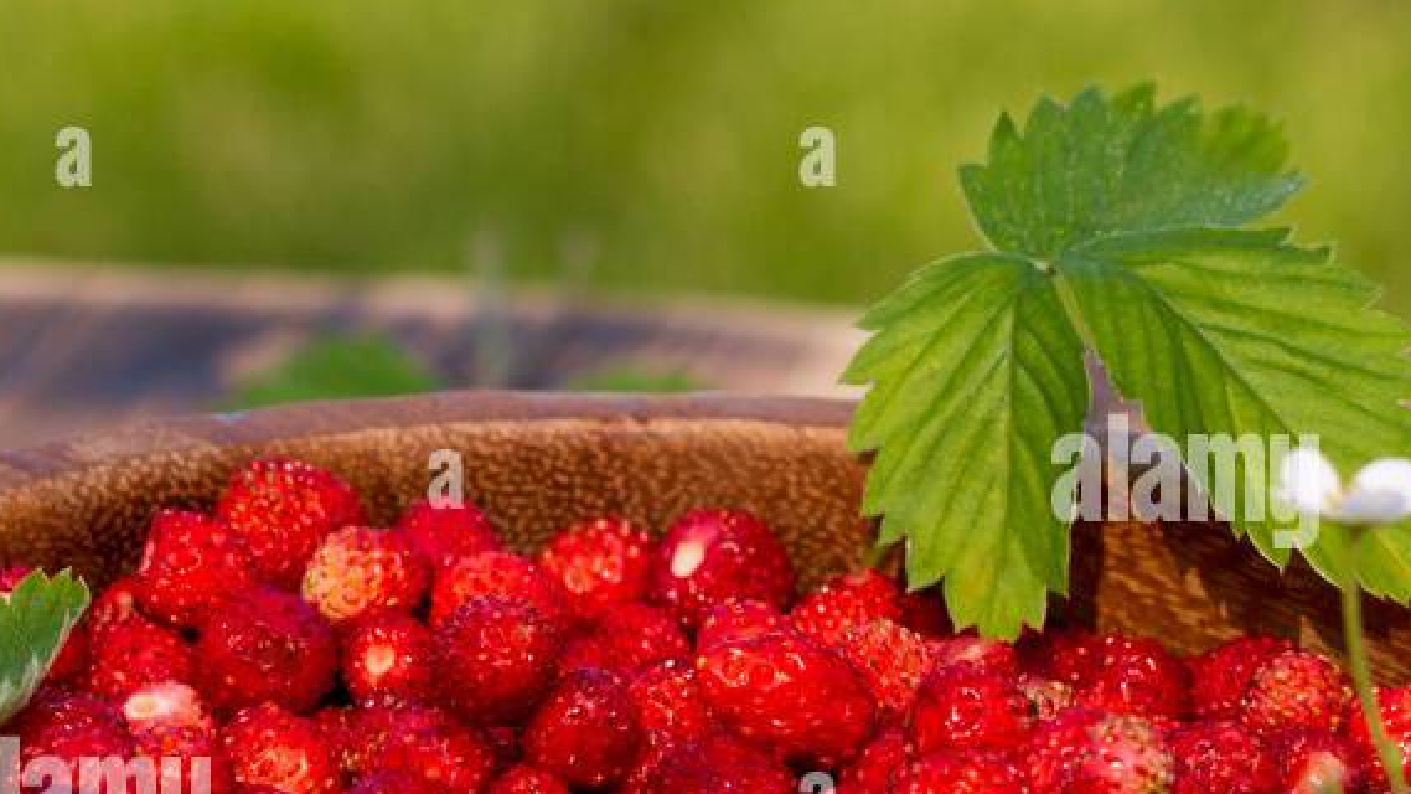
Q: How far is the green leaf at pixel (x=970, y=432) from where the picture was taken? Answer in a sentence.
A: It's roughly 69.9 centimetres from the lens.
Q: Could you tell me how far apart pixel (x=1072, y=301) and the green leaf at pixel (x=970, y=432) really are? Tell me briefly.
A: 3.0 centimetres or so.
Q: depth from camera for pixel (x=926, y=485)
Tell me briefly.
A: Maybe 70.2 centimetres.
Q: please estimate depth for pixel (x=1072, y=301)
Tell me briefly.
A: About 71.8 centimetres from the camera.
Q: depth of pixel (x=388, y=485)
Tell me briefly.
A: 73.6 centimetres from the camera.
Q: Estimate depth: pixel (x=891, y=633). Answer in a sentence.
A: The depth is 70.1 centimetres.
